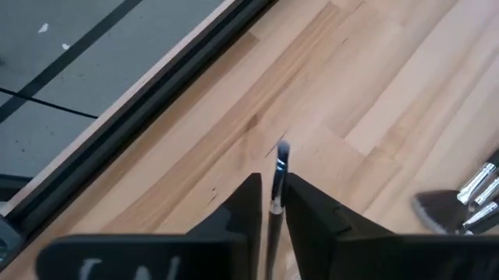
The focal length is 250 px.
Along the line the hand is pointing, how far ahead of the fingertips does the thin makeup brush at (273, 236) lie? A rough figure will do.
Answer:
Roughly 6 centimeters.
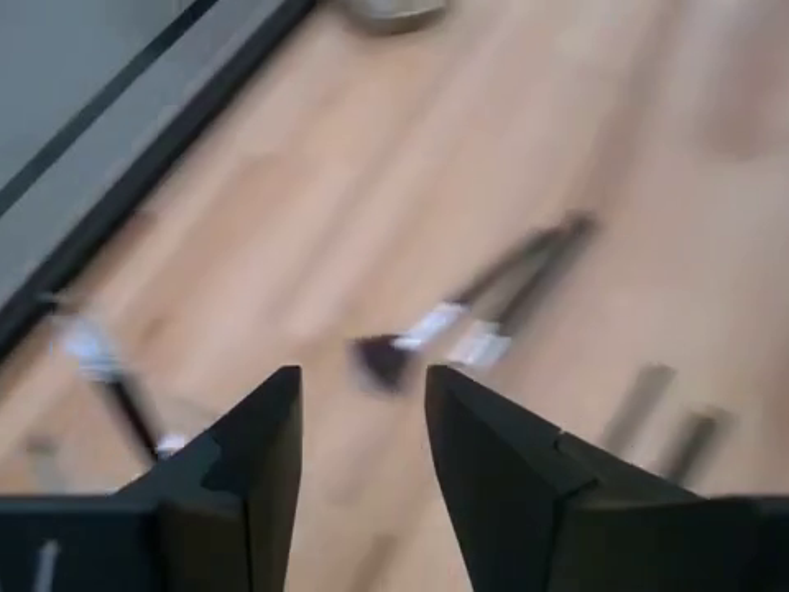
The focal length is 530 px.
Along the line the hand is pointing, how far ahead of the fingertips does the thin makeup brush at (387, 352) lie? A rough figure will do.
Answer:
Roughly 18 centimeters.
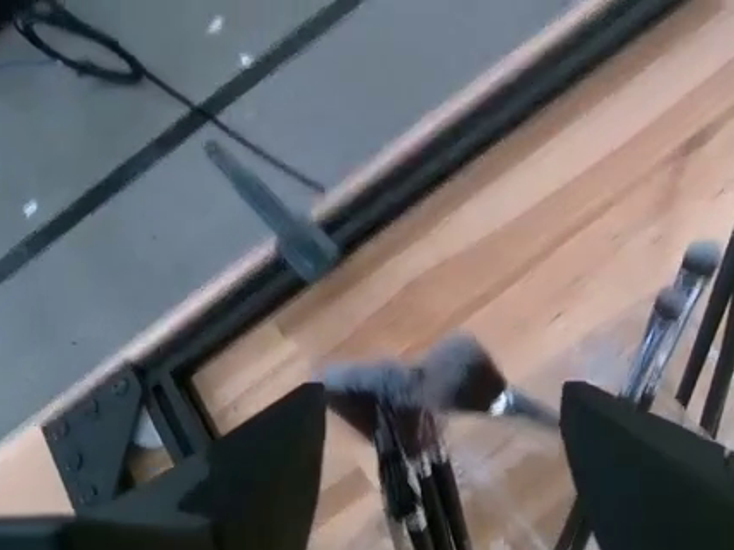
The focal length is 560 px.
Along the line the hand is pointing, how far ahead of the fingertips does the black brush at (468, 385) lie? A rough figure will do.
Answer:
Roughly 5 centimeters.
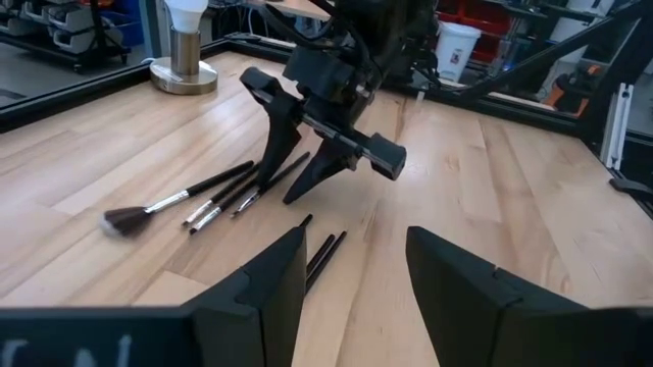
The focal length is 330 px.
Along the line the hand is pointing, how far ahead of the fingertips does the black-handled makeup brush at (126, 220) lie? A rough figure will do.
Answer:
Roughly 14 centimeters.
